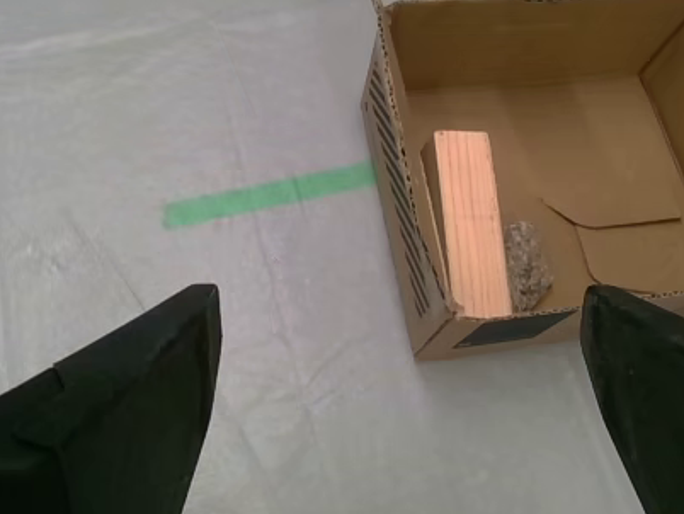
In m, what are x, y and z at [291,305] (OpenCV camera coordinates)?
(-0.033, 0.031, 0.441)

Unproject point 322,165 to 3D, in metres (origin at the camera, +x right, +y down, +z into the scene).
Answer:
(-0.014, -0.066, 0.478)

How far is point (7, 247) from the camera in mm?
432

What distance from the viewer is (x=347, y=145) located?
0.486m

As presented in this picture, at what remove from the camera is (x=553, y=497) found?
0.418 metres

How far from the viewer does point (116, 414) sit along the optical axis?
0.225ft

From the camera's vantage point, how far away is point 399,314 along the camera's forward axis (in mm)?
447

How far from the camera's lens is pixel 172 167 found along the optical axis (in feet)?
1.525

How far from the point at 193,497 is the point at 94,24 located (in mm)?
348

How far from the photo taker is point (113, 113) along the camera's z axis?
1.556ft

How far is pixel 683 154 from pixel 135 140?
403 millimetres

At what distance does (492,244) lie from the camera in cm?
39.8

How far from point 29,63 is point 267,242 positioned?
226 mm

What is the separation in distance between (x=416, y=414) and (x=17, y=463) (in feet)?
1.271

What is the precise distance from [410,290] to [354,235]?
0.226 ft

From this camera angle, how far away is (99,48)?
1.612 feet

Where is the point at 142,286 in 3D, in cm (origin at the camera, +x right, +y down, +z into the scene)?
(-12.9, 1.9, 43.3)

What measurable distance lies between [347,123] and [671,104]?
244 millimetres
